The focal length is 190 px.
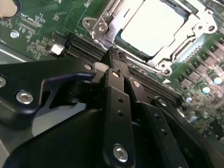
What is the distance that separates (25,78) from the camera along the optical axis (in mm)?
77

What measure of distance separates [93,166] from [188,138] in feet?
0.193

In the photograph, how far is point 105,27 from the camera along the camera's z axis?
159 millimetres

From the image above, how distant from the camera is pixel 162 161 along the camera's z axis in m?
0.071

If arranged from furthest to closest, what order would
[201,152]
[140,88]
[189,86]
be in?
[189,86] > [140,88] > [201,152]

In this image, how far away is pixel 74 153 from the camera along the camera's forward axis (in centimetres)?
6.4

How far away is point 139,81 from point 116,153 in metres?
0.141

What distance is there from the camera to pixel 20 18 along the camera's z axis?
0.518ft

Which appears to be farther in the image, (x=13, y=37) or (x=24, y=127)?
(x=13, y=37)

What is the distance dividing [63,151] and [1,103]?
0.088 feet

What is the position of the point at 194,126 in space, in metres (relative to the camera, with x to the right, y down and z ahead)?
(0.104, 0.053, 0.247)

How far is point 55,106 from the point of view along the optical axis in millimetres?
100

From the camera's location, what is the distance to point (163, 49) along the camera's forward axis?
17.2 centimetres

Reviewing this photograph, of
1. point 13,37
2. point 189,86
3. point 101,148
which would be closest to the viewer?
point 101,148

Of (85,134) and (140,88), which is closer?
(85,134)

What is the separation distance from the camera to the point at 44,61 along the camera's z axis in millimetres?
93

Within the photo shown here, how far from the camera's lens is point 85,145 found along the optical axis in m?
0.069

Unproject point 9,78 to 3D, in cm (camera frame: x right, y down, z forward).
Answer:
(-4.1, -0.2, 7.2)

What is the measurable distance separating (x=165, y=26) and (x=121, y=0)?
0.142 ft

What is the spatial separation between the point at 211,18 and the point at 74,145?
0.156 metres

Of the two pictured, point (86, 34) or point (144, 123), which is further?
point (86, 34)

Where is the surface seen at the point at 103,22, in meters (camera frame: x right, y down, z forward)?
(-0.007, -0.052, 0.157)

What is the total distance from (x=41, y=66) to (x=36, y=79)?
0.011 m
